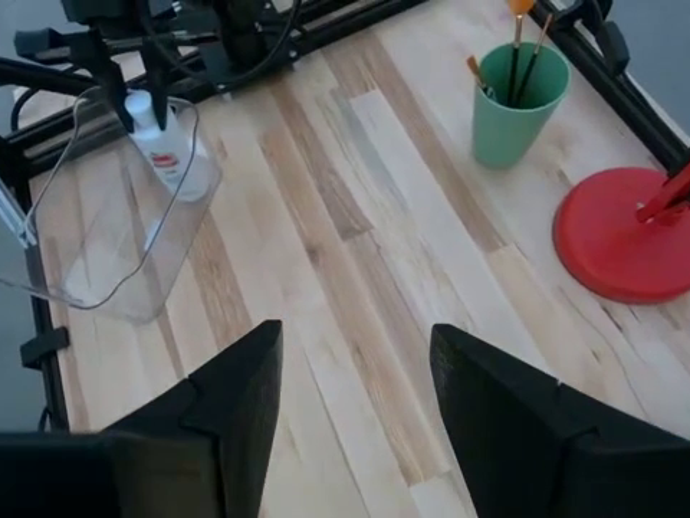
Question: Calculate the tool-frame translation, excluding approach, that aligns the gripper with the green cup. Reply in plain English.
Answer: Needs 17.6 centimetres to the right and 1.7 centimetres up to point at the green cup.

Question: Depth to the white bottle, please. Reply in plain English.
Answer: Roughly 49.8 centimetres from the viewpoint.

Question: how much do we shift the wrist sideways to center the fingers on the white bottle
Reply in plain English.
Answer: Maybe 17.5 centimetres to the left.

